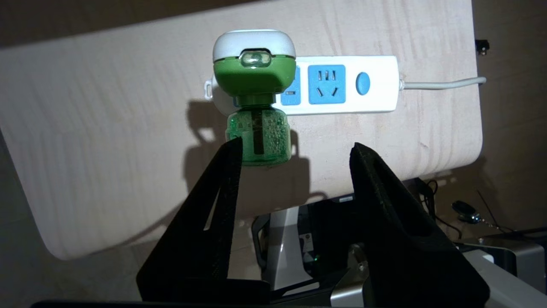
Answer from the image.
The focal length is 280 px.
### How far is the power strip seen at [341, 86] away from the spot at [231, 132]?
Approx. 14.1 cm.

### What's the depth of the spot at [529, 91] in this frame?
Approx. 121.0 cm.

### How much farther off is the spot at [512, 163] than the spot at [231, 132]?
Approx. 111.8 cm.

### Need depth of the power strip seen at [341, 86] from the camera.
Approx. 25.1 cm.

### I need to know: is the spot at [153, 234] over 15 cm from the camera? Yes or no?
Yes.

